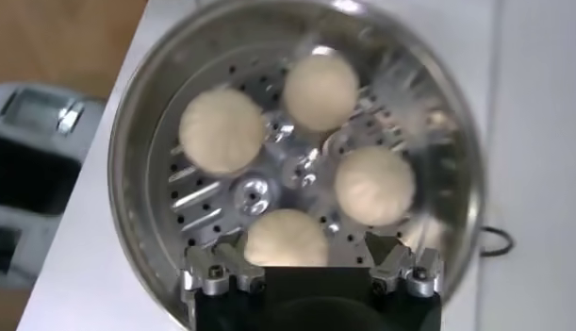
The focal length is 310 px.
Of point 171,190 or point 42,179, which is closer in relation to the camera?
point 171,190

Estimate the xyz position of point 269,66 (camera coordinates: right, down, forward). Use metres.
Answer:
(-0.020, -0.104, 0.326)

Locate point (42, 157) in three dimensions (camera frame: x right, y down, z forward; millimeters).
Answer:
(-643, -20, 813)

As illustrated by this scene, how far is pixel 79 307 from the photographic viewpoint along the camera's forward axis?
1.237ft

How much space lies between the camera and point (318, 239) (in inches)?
10.03

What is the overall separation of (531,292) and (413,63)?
41.7 cm

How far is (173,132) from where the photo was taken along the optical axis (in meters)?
0.29

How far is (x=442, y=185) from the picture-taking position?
272 mm

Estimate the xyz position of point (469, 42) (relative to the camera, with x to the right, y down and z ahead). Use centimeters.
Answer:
(33.3, -22.4, 55.4)

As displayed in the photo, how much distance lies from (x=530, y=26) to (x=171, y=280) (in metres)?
0.71

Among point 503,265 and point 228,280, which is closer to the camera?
point 228,280

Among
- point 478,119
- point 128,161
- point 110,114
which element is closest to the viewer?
point 128,161

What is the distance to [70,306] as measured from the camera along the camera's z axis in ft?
1.23

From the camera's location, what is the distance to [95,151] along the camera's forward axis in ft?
1.39

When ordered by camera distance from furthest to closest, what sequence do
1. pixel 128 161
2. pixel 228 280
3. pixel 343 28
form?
pixel 343 28
pixel 128 161
pixel 228 280

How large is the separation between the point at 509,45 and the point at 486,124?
0.16 meters

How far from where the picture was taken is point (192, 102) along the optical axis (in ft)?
0.90

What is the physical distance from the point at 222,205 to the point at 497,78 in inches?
21.15

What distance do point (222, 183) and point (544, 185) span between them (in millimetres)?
521

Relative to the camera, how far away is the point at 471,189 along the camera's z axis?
247 millimetres

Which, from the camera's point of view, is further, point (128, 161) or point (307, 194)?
point (307, 194)

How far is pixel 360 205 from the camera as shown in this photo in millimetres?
275

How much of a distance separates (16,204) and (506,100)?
113.1 centimetres
